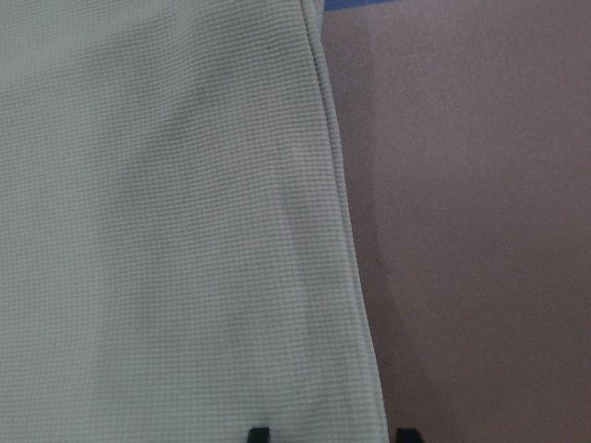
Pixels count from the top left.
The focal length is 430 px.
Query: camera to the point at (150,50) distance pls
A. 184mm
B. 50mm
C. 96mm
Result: A. 184mm
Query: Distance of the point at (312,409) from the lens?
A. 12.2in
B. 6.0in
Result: B. 6.0in
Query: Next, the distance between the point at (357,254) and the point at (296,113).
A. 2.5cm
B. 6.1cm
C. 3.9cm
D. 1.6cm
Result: B. 6.1cm
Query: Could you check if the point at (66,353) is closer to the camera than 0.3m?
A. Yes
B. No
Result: A. Yes
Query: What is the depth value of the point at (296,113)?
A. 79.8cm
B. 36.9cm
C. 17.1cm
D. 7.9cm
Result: C. 17.1cm
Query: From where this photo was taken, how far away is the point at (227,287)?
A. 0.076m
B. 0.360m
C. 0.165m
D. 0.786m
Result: C. 0.165m
